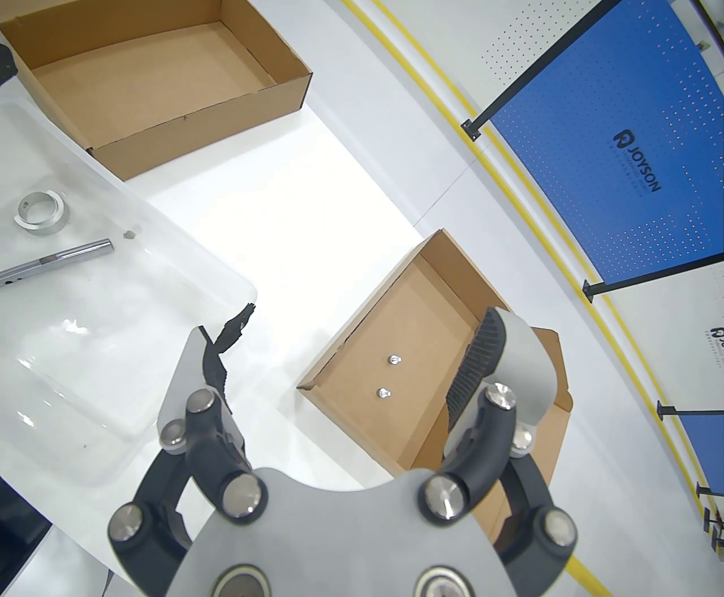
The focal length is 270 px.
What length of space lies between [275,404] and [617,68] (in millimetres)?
2055

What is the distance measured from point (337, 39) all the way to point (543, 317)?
2053 millimetres

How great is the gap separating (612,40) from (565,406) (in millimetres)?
1761

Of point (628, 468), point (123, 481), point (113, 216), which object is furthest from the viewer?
point (628, 468)

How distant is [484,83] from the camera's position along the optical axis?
63.08 inches

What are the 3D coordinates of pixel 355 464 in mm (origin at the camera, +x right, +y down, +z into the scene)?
(2, 218, 343)

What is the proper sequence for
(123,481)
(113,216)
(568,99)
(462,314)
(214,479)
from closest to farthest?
(214,479) → (123,481) → (113,216) → (462,314) → (568,99)

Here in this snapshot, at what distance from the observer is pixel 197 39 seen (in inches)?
15.57

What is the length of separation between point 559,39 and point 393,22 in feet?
3.290

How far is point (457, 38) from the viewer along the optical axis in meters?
1.522

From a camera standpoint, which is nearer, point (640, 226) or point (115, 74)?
point (115, 74)

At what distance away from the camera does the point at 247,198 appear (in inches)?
14.75

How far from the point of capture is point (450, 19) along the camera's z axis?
58.01 inches

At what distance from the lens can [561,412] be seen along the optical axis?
508 millimetres

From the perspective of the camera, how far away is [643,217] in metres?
1.502

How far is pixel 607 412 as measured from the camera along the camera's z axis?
170.5 cm

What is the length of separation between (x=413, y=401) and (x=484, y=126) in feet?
6.715

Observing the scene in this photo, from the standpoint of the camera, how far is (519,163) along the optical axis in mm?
1795

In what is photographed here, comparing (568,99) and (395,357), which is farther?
(568,99)

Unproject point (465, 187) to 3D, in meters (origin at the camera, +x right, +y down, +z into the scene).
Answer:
(0.681, -0.647, 1.624)

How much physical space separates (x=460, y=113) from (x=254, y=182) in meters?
1.898

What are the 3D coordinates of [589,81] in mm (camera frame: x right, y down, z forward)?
(1231, -1110, 1274)

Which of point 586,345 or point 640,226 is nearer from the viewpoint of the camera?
point 640,226
